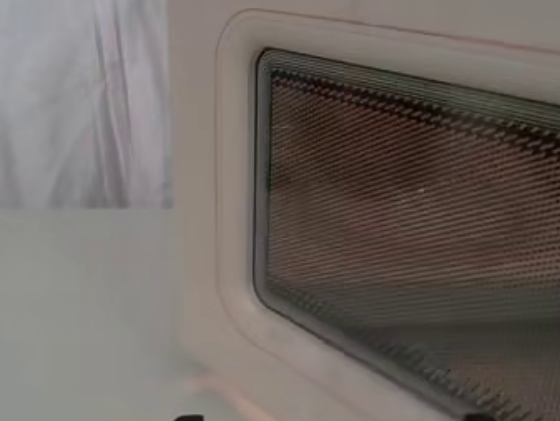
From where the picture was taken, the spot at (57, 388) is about 0.385m away.
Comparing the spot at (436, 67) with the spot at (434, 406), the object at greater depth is the spot at (434, 406).
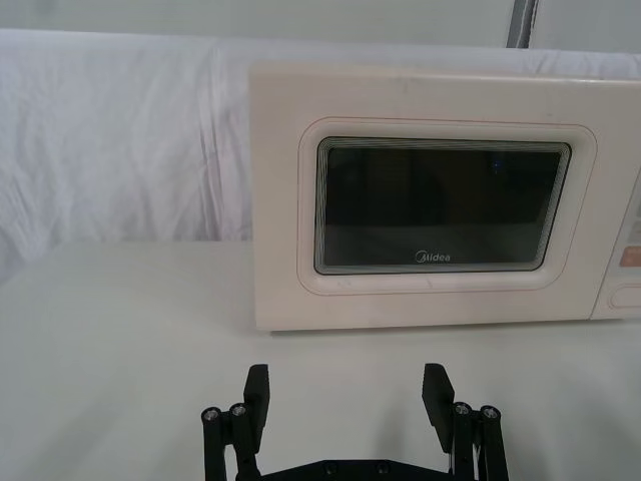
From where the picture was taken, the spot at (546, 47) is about 0.852m away.
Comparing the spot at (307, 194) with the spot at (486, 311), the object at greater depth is the spot at (486, 311).
